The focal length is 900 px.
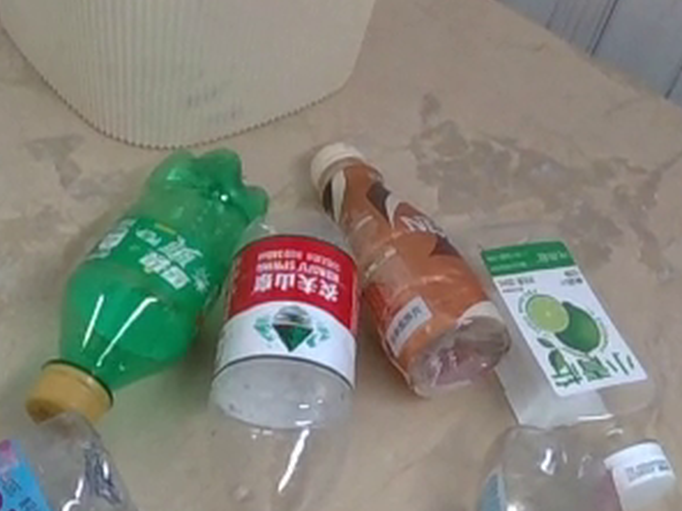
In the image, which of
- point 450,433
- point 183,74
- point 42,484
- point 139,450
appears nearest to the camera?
point 42,484

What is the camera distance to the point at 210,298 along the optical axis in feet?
1.367

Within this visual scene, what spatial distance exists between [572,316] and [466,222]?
0.369 feet

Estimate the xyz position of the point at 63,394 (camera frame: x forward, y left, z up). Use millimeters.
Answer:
(364, 111, -56)

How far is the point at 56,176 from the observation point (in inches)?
19.84

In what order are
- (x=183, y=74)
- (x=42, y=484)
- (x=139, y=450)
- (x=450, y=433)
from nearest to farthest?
1. (x=42, y=484)
2. (x=139, y=450)
3. (x=450, y=433)
4. (x=183, y=74)

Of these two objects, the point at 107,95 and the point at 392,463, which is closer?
the point at 392,463

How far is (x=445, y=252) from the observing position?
1.432ft

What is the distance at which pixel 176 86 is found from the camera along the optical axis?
1.641ft

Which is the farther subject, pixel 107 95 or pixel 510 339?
pixel 107 95

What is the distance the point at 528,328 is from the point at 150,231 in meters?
0.185

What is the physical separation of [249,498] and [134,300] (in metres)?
0.099

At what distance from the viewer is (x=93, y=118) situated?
0.530m

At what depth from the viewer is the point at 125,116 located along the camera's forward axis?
1.693ft

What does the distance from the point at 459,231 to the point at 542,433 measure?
0.131 metres

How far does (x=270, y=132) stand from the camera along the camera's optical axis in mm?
562

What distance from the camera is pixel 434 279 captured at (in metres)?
0.417

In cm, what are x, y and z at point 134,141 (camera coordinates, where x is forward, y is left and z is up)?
(52.9, 12.0, 6.6)

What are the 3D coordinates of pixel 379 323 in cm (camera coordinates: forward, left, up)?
(42.6, -1.8, -3.2)

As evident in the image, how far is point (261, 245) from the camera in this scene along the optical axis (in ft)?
1.353

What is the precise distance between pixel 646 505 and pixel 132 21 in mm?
352

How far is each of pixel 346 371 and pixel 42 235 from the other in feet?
0.624

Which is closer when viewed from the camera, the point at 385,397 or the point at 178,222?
the point at 178,222
